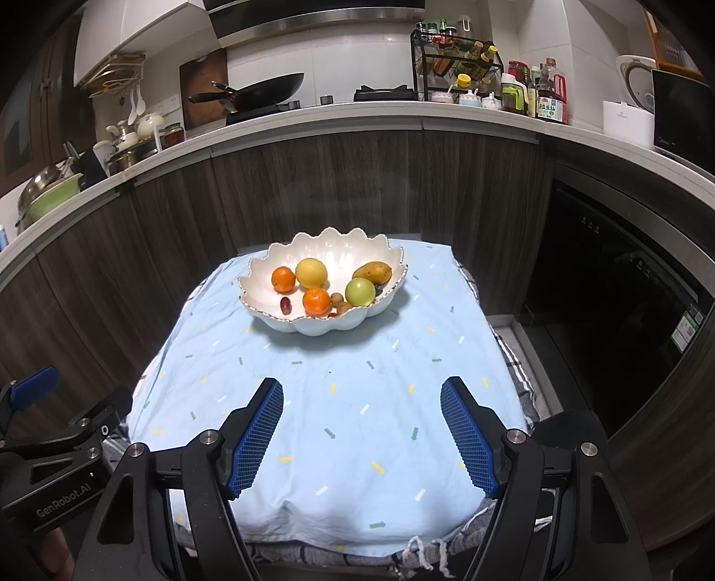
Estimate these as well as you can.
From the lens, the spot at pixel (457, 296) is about 451 millimeters away.
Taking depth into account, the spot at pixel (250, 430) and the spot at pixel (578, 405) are 874 millimeters apart.
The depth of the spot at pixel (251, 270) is 475 millimeters.
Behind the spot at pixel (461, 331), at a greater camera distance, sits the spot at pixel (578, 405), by 195 millimeters.
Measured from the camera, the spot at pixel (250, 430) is 80 millimeters away.
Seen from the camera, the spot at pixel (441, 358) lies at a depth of 358 millimeters.
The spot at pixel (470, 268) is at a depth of 861 millimeters.
